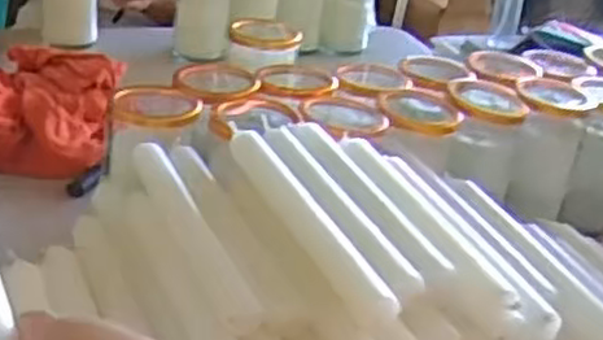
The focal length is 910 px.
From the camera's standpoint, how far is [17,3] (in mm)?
1519

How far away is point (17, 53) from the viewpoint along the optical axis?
0.946m

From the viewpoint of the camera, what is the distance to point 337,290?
0.473m

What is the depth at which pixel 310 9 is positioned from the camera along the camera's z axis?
1200 mm

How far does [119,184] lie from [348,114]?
228 mm

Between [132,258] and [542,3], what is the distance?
4.856 ft

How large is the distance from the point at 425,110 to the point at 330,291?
0.315m

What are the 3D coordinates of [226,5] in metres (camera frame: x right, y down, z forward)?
(-0.094, -0.204, 1.119)

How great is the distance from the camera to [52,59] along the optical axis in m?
0.946

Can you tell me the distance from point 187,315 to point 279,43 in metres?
0.397

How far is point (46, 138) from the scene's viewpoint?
2.719ft

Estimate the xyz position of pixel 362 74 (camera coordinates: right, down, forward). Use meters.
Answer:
(0.054, -0.085, 0.808)

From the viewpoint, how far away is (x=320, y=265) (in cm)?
48.6

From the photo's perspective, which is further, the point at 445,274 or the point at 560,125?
the point at 560,125

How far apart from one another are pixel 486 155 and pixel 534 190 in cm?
6.4

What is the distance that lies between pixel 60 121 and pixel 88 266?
0.326 metres

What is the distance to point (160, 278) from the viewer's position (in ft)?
1.718

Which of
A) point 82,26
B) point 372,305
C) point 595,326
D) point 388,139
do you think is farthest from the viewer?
point 82,26

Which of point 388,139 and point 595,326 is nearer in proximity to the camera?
point 595,326

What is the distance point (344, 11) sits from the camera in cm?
121.8

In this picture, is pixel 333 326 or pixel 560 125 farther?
pixel 560 125

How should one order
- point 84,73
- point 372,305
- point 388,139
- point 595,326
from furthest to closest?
point 84,73 > point 388,139 > point 595,326 > point 372,305

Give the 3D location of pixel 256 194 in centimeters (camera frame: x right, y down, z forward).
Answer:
(-2.8, 1.5, 55.7)
